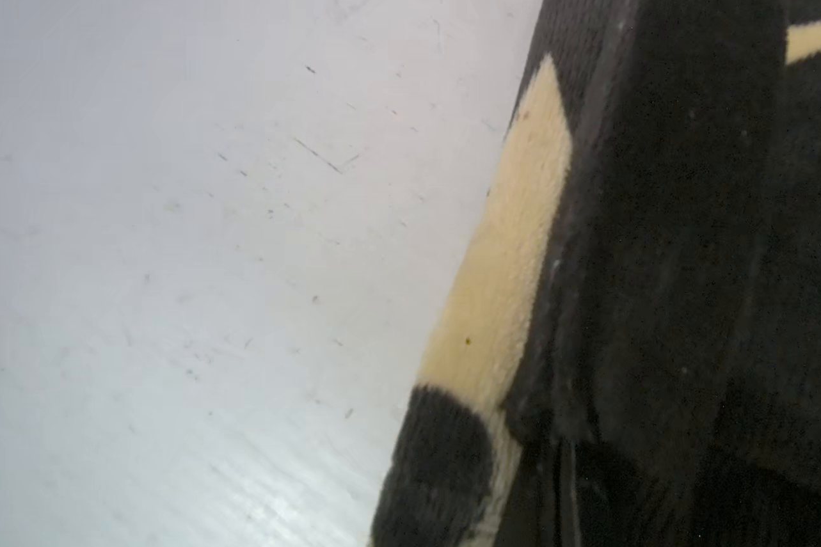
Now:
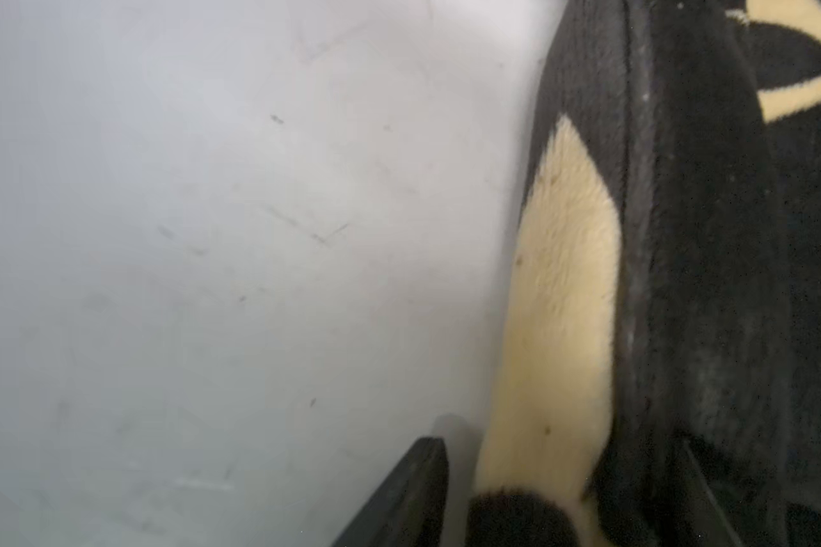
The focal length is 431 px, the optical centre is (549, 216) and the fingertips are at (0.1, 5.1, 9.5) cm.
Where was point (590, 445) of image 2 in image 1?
[510, 361]
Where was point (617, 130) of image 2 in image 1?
[587, 63]
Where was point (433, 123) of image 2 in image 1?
[439, 70]
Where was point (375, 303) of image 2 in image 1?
[374, 223]
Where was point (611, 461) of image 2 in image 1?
[521, 380]
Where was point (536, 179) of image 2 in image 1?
[515, 116]
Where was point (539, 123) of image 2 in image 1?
[528, 65]
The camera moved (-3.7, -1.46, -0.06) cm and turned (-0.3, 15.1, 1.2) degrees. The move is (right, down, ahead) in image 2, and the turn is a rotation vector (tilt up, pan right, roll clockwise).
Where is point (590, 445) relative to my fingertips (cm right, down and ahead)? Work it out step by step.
Same point in image 1: (510, 361)
Lens distortion: small
With the camera's turn undone = (510, 361) rotated by (0.3, -15.1, -1.2) degrees = (393, 369)
Shift in x = 393 - 590 = -197 px
Pixels from centre = 393 - 549 = -156 px
Depth = (focal length × move right - pixels from centre × move ahead) / shift = (431 × (-3.7) - (-156) × (-0.06)) / (-197) = (-1594.7 - 9.36) / (-197) = -1604.06 / (-197) = 8.1 cm
Right of the camera ≈ 0.8 cm
Down from the camera ≈ 4.0 cm
Offset = (right, down, depth) - fingertips = (0.8, 4.0, 8.1) - (0.1, 5.1, 9.5) = (0.7, -1.1, -1.4) cm
Between the fingers? maybe
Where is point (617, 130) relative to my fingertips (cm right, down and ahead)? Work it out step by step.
Same point in image 1: (587, 63)
Lens distortion: small
With the camera's turn undone = (587, 63) rotated by (0.3, -15.1, -1.2) degrees = (469, 59)
Shift in x = 469 - 617 = -148 px
Pixels from centre = 469 - 549 = -80 px
Depth = (focal length × move right - pixels from centre × move ahead) / shift = (431 × (-3.7) - (-80) × (-0.06)) / (-148) = (-1594.7 - 4.8) / (-148) = -1599.5 / (-148) = 10.8 cm
Right of the camera = (x - centre x) × depth / focal length = (617 - 549) × 10.8 / 431 = 1.7 cm
Down from the camera = (y - centre y) × depth / focal length = (130 - 216) × 10.8 / 431 = -2.2 cm
Offset = (right, down, depth) - fingertips = (1.7, -2.2, 10.8) - (0.1, 5.1, 9.5) = (1.6, -7.3, 1.3) cm
Between the fingers? no
